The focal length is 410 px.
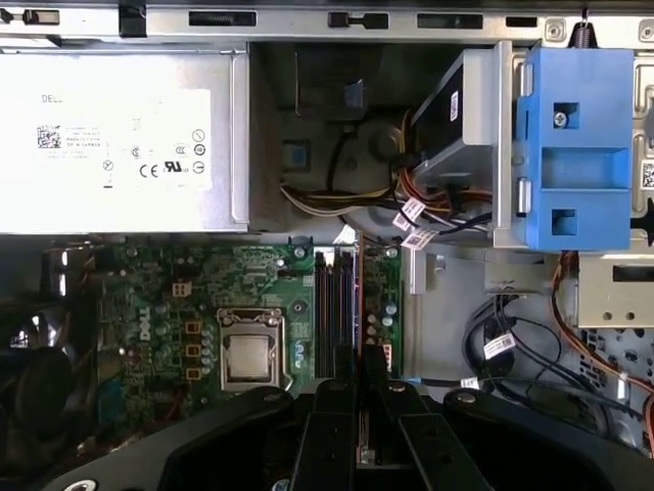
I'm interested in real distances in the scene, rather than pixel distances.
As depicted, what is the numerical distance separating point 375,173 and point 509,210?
0.17 m

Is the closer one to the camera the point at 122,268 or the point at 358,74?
the point at 358,74

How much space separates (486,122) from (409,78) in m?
0.07

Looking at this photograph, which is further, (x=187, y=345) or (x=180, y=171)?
(x=187, y=345)

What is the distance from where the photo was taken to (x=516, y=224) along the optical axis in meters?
0.17

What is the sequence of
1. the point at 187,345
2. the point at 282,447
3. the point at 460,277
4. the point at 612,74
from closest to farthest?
the point at 282,447 → the point at 612,74 → the point at 187,345 → the point at 460,277

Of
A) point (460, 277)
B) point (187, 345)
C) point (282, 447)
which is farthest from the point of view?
point (460, 277)

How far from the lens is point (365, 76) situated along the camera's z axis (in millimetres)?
174

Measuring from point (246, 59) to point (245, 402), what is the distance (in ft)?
0.45

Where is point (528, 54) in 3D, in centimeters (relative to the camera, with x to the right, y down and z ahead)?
(8.4, -8.1, 16.7)

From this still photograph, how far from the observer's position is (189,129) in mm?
173

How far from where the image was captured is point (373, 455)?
4.74 inches

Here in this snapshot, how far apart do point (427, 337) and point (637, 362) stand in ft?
0.47

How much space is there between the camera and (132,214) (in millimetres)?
174

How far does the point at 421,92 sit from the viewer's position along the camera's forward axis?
25.8cm

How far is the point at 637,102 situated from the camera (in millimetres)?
172

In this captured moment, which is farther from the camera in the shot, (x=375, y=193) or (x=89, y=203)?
(x=375, y=193)

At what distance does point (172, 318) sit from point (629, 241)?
0.30 metres

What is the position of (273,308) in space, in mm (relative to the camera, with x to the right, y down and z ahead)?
(-43, 46, 320)

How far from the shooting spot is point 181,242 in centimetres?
32.0

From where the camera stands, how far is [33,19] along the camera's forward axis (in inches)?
6.32

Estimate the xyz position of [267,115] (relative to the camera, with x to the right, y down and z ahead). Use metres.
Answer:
(-0.035, -0.077, 0.230)

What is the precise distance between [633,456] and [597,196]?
0.380 feet
